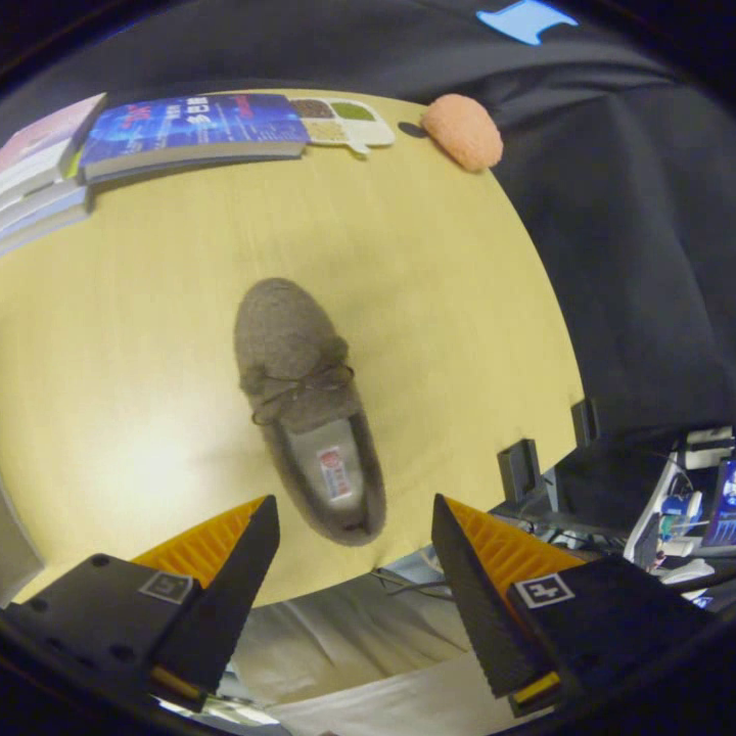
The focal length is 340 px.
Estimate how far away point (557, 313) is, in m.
0.466
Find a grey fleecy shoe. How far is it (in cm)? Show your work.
Pixel: (292, 351)
Opposite edges: (260, 426), (360, 399)
Size in the image = sqrt((360 - 260)**2 + (426 - 399)**2) = 104 px
True size ~ 7.0 cm
Depth = focal length * true size / size in the image = 340 * 7.0 / 104 = 22.9 cm
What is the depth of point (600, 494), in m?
1.098
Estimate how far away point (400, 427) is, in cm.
32.4
